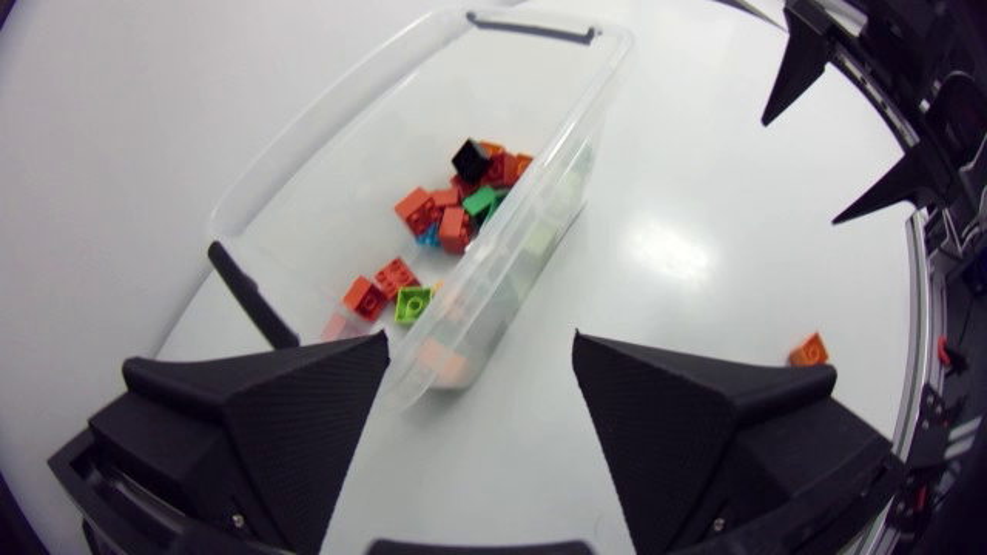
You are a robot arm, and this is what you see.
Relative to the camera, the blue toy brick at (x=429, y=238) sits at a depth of 33.6 cm.
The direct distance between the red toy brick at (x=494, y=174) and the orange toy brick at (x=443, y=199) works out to 5.5 cm.
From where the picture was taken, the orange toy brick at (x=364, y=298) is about 30.2 cm away.
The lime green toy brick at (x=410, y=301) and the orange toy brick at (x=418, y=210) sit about 9.0 cm from each other.
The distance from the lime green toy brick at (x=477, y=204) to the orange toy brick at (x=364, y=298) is 13.4 cm.
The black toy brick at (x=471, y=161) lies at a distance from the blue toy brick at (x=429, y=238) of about 8.5 cm.
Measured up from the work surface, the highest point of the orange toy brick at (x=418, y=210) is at 4.6 cm.
